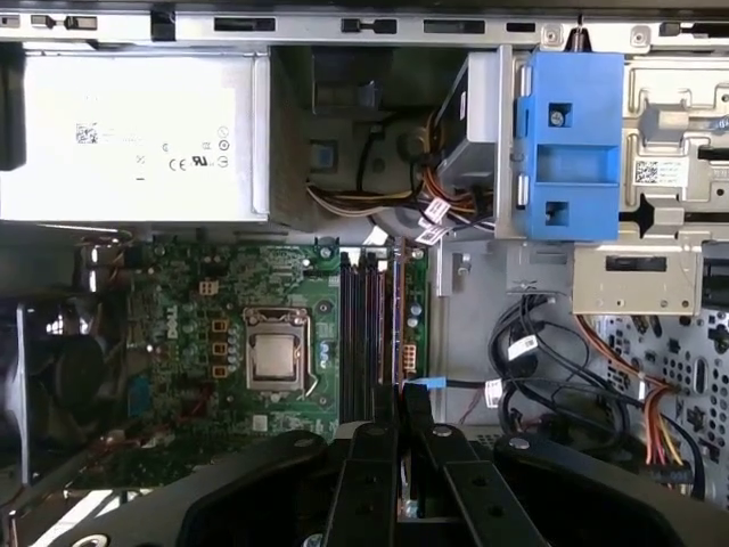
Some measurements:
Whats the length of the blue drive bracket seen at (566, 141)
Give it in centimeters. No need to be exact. 8 cm end to end.
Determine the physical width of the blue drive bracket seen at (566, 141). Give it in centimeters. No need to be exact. Roughly 4 cm.
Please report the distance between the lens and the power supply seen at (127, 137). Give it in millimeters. Approximately 210 mm.
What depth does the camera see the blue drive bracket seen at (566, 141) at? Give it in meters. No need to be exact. I'd say 0.20 m.
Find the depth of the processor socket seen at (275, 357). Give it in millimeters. Roughly 355 mm.
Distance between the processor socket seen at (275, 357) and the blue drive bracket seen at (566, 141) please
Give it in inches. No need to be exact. Just about 10 in.
